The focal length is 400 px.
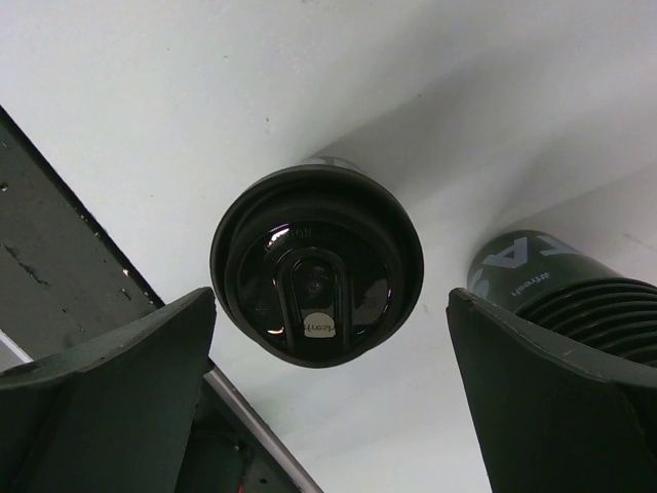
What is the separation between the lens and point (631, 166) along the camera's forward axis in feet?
0.772

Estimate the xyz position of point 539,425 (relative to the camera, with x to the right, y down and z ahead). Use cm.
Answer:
(4.3, 3.7, 8.3)

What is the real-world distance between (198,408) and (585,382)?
31.3 centimetres

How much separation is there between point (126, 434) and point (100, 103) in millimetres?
215

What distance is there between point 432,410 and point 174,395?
26.0cm

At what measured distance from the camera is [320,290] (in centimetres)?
15.7

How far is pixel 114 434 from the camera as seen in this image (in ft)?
0.269

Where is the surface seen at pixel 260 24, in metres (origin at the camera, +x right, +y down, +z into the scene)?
(-0.039, -0.121, 0.214)

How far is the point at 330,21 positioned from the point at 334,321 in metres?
0.158

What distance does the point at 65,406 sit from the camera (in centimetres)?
6.7

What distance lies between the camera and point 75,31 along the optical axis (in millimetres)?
219

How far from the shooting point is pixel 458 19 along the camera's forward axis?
20.8 cm

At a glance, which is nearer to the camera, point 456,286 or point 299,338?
point 299,338

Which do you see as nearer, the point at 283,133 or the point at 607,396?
the point at 607,396

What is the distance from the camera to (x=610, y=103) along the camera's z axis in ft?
0.727

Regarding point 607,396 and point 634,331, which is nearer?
point 607,396

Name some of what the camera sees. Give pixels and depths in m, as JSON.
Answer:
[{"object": "glossy lid", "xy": [319, 271], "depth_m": 0.154}]

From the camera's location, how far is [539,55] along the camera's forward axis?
0.214 m
